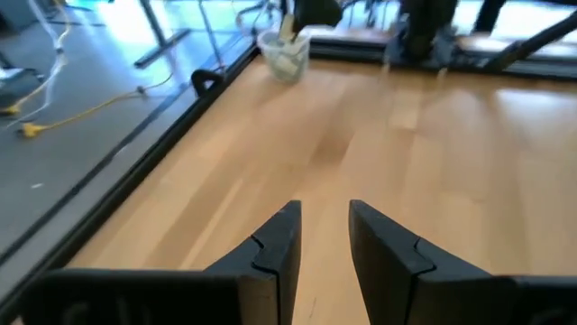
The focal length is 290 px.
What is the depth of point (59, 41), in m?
3.101
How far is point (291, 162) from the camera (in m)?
0.459
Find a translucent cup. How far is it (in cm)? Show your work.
Pixel: (285, 54)
Endpoints: (263, 55), (309, 58)
Span in the image = √((309 - 263)² + (58 - 55)²) = 46 px
Physical span ≈ 9.2 cm
Distance = focal length · physical span / span in the image = 290 · 9.2 / 46 = 58.0 cm
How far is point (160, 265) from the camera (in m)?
0.359
